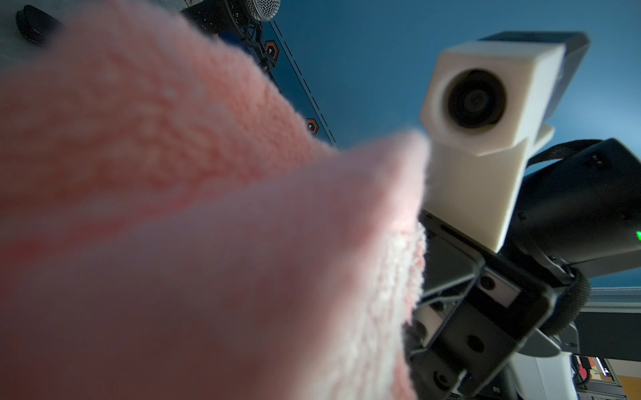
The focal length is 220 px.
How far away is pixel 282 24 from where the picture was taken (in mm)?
519

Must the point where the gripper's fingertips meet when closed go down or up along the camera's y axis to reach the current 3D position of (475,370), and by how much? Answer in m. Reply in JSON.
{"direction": "down", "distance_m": 0.024}

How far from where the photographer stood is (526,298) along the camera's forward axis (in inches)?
3.56

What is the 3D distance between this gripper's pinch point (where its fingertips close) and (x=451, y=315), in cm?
6.5

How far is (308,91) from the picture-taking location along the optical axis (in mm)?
568

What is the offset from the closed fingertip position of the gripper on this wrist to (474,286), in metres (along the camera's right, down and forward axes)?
(0.072, -0.013, 0.005)

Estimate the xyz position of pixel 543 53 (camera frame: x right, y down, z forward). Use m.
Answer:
(0.066, -0.038, 0.064)

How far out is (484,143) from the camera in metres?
0.08

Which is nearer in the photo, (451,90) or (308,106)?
(451,90)

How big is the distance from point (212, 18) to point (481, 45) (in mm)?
380

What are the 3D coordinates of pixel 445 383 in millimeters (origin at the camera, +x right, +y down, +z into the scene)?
(64, 84, 108)

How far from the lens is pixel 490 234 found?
4.01 inches

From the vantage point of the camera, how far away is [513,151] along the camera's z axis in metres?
0.08

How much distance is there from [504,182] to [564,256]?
0.10 metres

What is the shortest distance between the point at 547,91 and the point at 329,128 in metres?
0.54

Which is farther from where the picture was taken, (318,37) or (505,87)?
(318,37)

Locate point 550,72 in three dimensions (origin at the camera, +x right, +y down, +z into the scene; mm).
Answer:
(72, -35, 68)

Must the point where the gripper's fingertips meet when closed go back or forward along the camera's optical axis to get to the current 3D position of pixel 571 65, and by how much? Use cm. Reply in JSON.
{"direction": "back", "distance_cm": 1.7}

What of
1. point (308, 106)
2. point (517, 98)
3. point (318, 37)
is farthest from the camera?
point (308, 106)

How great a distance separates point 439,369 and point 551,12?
0.52m

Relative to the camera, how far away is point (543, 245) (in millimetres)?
142

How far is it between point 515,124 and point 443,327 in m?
0.09

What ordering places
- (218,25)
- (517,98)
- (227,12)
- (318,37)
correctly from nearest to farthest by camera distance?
(517,98) < (227,12) < (218,25) < (318,37)

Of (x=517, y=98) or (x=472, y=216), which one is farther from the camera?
(x=472, y=216)

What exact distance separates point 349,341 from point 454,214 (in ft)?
0.31

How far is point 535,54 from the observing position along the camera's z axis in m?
0.06

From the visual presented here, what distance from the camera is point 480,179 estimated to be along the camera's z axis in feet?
0.31
